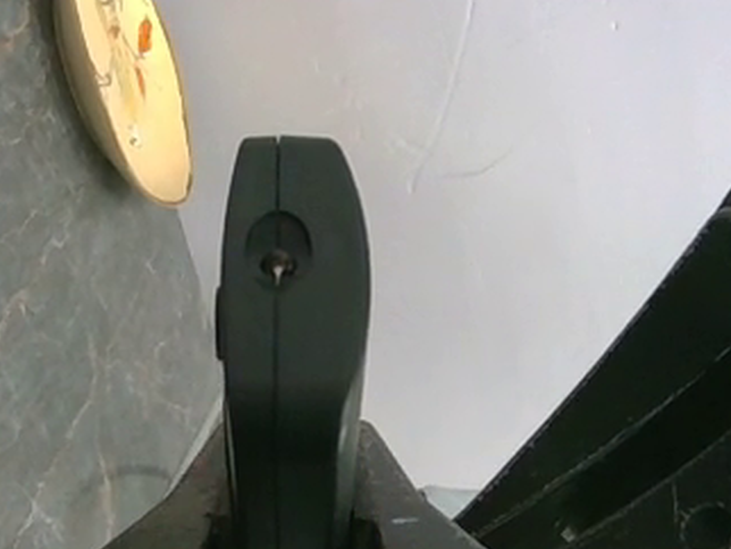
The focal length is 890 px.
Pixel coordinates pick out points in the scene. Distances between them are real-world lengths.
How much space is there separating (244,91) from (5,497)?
438 millimetres

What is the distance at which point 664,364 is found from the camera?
17.3 cm

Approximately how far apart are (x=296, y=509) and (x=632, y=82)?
700 mm

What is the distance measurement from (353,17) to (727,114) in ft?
1.008

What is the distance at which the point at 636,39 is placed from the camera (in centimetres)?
71.7

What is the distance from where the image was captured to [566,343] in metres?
0.784

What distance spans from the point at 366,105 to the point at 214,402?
0.267 meters

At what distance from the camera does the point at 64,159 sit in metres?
0.508

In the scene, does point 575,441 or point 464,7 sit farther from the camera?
point 464,7

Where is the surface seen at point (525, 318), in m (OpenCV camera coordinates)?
(0.138, 0.039, 0.780)

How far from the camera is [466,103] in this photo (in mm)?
730

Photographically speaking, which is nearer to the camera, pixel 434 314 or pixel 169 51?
pixel 169 51

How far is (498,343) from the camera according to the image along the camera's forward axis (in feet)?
2.580

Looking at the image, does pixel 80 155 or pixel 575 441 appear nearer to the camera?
pixel 575 441

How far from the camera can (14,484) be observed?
36.9cm

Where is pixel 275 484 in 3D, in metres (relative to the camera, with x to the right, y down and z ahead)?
(-0.008, 0.019, 0.080)

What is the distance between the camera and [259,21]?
710 mm

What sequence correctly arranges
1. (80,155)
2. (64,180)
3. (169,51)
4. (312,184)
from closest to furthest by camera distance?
(312,184) < (64,180) < (80,155) < (169,51)

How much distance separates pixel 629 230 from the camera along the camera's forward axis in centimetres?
75.9

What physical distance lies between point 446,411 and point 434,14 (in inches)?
13.39

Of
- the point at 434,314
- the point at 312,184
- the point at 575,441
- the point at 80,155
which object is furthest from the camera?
the point at 434,314

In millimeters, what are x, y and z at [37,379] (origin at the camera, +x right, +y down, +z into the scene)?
(-156, 50, 413)
